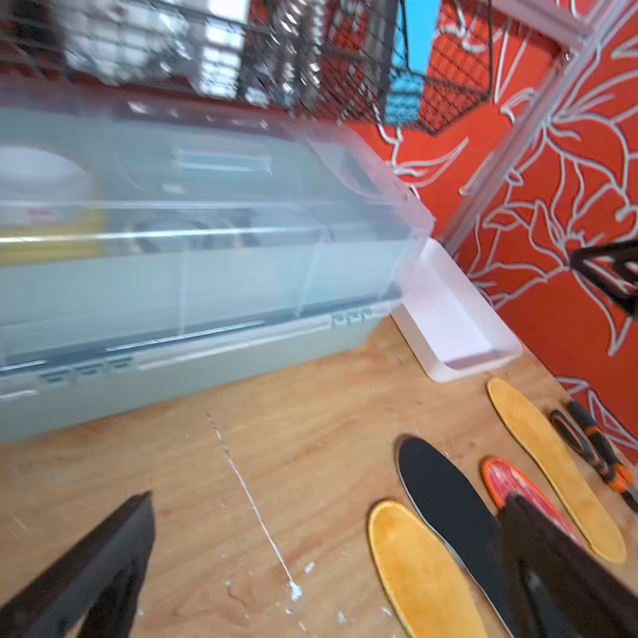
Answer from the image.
Operator: As a diptych made by cutting this image in two, which panel shows the amber insole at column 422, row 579, right or left?
Robot: right
Operator: If the camera image were accidentally flipped horizontally once, which side of the gripper would the amber insole be on, right or left?
Robot: left
